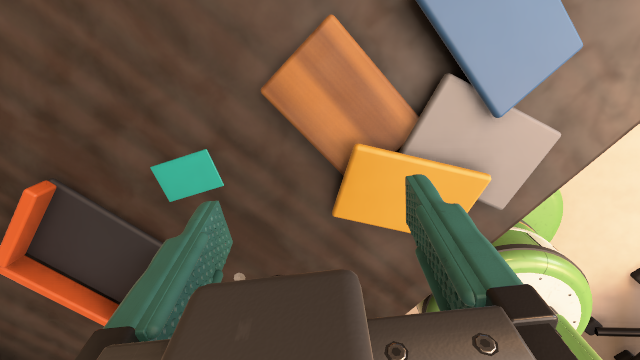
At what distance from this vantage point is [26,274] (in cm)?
33.2

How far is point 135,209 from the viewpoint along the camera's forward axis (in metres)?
0.328

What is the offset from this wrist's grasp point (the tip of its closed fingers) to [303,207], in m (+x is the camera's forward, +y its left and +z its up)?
(0.164, 0.015, -0.013)

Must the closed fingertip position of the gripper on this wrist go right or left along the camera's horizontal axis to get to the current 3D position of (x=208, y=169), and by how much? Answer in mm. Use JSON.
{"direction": "left", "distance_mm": 111}

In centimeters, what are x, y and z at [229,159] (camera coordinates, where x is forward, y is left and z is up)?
(30.3, 9.2, 2.1)

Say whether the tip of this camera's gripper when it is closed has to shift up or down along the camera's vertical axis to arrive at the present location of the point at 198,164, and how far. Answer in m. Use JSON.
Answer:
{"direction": "up", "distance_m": 0.032}

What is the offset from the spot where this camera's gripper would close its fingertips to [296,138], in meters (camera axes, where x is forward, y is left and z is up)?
(0.135, 0.020, 0.057)

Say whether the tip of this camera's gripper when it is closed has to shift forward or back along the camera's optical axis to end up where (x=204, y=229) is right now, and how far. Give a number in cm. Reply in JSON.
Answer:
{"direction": "back", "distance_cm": 2.3}

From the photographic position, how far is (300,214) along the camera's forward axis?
324mm

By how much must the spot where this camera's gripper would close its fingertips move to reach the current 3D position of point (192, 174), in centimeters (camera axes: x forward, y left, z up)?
(15.1, 12.8, 2.2)

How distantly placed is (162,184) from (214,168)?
0.061 meters

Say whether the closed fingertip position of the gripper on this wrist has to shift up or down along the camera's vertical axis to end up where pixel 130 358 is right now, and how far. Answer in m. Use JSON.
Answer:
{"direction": "down", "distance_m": 0.025}

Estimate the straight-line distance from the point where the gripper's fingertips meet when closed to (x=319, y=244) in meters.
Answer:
0.190

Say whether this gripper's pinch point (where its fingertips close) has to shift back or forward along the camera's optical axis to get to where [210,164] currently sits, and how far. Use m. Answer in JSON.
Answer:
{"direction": "forward", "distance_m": 0.146}

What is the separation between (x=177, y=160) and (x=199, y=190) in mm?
37

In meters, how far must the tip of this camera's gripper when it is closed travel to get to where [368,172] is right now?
0.130

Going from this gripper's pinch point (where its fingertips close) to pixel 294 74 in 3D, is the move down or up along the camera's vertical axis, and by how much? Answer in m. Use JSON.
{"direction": "up", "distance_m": 0.108}

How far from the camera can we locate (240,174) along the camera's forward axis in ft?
1.012

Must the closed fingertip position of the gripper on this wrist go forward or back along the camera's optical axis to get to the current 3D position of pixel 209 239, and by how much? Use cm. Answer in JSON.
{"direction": "back", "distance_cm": 2.0}

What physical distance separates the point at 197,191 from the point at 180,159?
0.037 meters
